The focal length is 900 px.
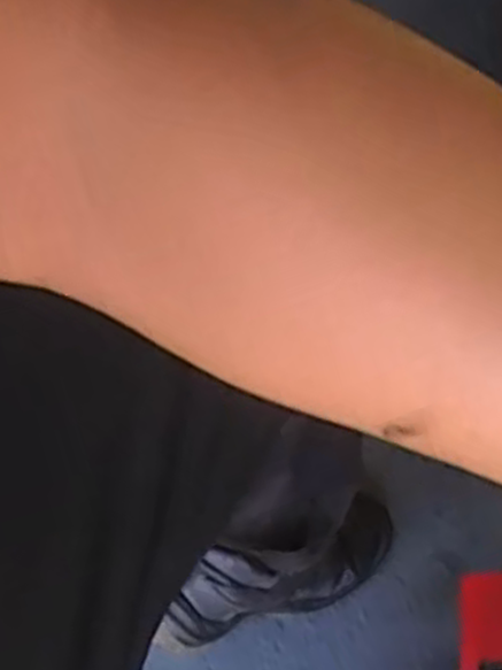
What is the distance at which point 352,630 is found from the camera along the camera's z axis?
2.840 feet

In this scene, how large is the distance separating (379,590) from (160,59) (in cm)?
78.2

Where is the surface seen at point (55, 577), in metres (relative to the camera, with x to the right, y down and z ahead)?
(-0.081, 0.102, 0.377)

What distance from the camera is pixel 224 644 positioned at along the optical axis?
2.831 ft

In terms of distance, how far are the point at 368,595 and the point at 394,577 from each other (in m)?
0.03

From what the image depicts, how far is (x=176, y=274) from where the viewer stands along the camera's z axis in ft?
0.63

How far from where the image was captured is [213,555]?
0.69 meters

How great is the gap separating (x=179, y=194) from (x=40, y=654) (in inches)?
10.24

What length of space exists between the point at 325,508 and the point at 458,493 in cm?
26.3

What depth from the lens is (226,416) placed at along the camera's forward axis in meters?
0.42

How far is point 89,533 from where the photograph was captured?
38.3 cm

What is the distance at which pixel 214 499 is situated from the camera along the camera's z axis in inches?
16.49

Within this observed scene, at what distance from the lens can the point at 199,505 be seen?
41.2cm

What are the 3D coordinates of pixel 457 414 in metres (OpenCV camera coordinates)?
(0.042, 0.016, 0.179)

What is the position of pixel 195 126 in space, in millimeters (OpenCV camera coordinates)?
(-10, -38, 175)

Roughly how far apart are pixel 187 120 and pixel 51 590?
0.26m

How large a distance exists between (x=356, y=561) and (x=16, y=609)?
0.53 meters

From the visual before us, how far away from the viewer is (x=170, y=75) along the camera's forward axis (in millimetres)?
174
